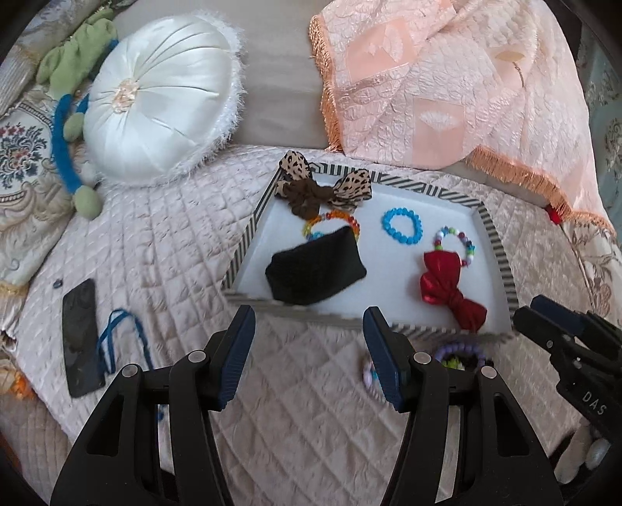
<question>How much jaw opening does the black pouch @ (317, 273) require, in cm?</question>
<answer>about 5.9 cm</answer>
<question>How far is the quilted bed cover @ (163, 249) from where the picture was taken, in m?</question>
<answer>about 0.279 m</answer>
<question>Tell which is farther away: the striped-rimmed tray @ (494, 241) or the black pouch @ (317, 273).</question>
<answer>the striped-rimmed tray</answer>
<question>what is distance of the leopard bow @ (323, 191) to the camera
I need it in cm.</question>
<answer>about 29.2 cm</answer>
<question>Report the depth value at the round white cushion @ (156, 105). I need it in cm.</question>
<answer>about 27.9 cm</answer>
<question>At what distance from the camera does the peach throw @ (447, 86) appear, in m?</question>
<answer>about 0.298 m</answer>
